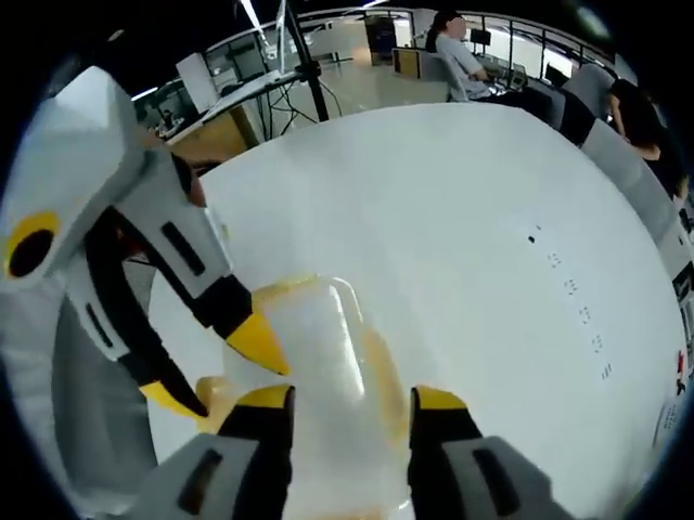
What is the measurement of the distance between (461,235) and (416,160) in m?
0.17

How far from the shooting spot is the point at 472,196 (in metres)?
0.27

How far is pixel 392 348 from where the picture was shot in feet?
0.65

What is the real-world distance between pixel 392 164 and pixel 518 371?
335 millimetres

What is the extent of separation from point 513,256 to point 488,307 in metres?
0.08

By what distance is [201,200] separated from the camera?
0.08 m

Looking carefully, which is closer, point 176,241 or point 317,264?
point 176,241

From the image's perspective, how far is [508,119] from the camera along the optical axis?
415 mm

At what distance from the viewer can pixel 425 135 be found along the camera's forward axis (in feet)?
1.22

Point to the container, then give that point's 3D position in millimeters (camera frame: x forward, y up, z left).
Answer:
(320, 347), at (208, -67, 26)

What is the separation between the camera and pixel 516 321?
18.2 cm

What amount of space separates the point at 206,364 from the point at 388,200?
1.010ft

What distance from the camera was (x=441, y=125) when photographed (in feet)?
1.30

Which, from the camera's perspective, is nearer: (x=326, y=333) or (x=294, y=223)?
(x=326, y=333)

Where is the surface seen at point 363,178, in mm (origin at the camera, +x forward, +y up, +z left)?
(321, 149, -24)

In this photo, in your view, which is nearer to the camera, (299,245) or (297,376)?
(297,376)

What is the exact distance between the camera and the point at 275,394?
0.286 ft

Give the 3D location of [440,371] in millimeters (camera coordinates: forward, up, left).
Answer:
(177, -84, -82)
